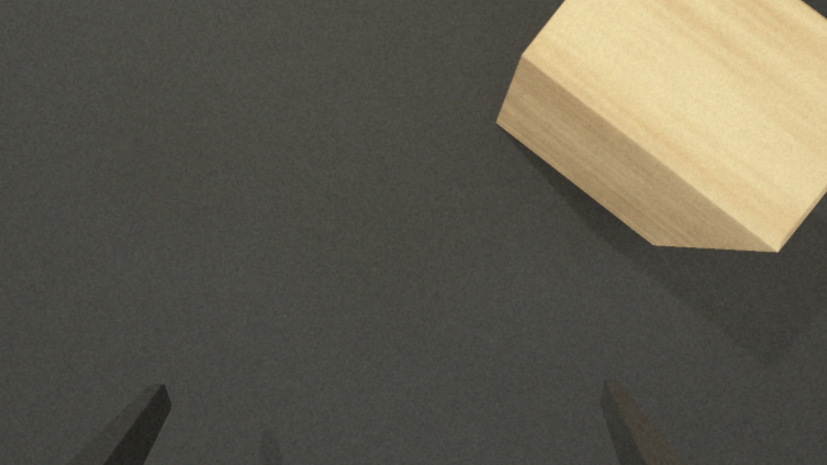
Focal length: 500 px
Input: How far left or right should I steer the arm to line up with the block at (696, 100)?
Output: right 5 centimetres
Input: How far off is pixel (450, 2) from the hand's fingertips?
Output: 10 centimetres
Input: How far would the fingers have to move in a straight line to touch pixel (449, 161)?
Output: 6 centimetres
